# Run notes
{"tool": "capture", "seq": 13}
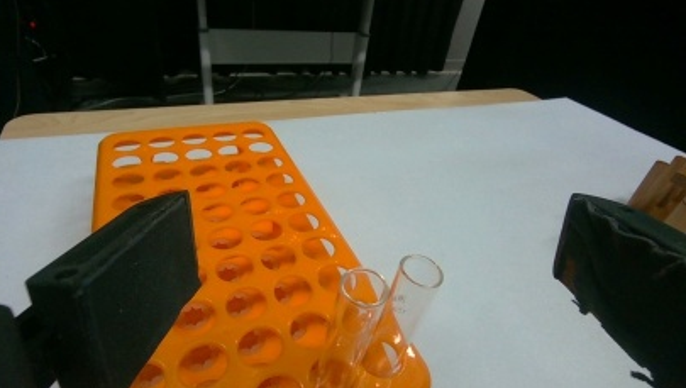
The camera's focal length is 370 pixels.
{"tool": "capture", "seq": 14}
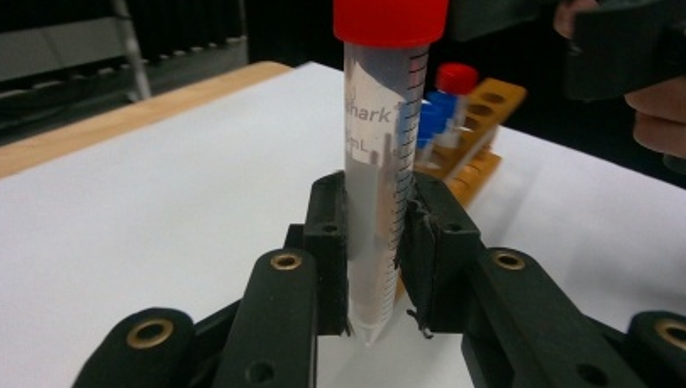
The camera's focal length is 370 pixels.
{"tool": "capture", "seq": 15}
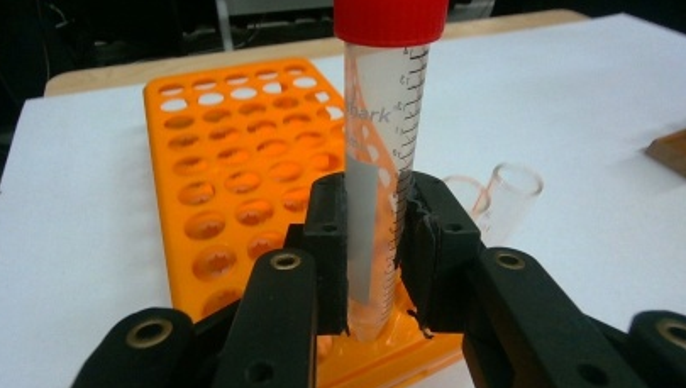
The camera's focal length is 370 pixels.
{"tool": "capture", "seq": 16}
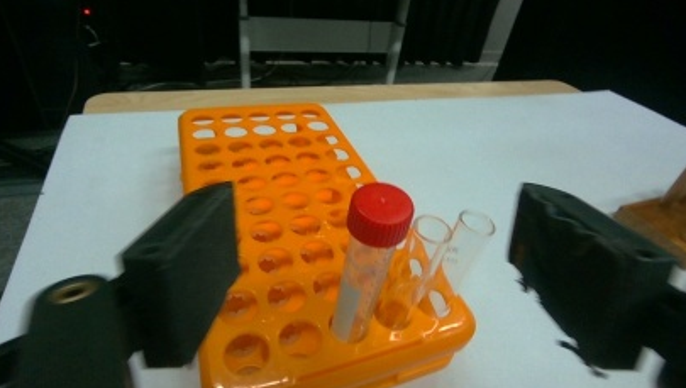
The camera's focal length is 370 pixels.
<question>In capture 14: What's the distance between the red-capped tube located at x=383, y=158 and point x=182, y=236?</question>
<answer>The actual distance between the red-capped tube located at x=383, y=158 and point x=182, y=236 is close to 23.9 cm.</answer>
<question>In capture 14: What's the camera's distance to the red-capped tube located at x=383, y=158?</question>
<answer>The scene depth at the red-capped tube located at x=383, y=158 is 7.7 cm.</answer>
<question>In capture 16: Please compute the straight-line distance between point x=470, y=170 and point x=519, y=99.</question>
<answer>As the crow flies, point x=470, y=170 to point x=519, y=99 is 25.4 cm.</answer>
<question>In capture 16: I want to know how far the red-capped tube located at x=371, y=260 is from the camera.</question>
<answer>The depth of the red-capped tube located at x=371, y=260 is 12.5 cm.</answer>
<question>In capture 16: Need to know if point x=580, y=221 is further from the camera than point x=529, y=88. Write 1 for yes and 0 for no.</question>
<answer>0</answer>
